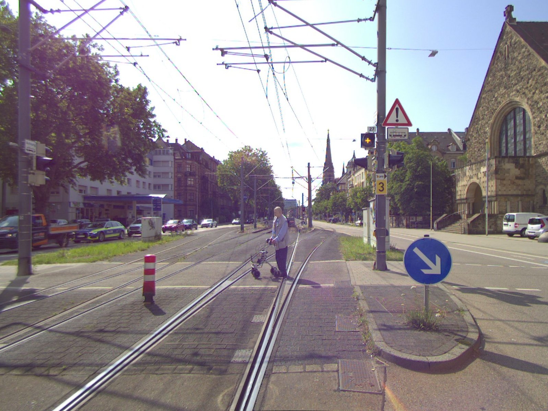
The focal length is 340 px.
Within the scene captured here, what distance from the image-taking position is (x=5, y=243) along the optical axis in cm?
1716

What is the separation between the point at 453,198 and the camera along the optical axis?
1746 inches

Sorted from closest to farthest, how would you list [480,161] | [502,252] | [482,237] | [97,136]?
[502,252], [482,237], [480,161], [97,136]

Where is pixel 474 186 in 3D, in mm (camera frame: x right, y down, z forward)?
(22070, -1976, 35889)

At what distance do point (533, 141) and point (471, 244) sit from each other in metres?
19.0

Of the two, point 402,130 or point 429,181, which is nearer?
point 402,130

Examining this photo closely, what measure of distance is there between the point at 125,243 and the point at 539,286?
581 inches

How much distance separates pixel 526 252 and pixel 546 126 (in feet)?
68.1

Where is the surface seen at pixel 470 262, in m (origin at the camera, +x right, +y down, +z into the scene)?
(6.17, 1.71, 10.22)

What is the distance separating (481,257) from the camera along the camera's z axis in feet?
38.4

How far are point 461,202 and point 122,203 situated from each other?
201 feet

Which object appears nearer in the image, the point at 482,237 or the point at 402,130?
the point at 402,130

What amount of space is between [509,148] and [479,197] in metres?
5.96

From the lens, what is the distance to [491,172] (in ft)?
98.2

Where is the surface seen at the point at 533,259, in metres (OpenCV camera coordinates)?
(9.08, 1.83, 11.31)

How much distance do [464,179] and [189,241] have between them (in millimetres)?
30163

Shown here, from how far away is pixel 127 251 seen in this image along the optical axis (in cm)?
1357

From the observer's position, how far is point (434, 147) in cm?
7776

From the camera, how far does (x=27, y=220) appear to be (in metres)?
9.22

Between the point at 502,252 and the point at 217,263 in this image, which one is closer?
the point at 217,263

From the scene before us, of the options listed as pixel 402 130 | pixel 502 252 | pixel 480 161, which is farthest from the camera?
pixel 480 161

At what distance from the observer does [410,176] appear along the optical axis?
147ft

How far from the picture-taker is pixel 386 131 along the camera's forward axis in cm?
898
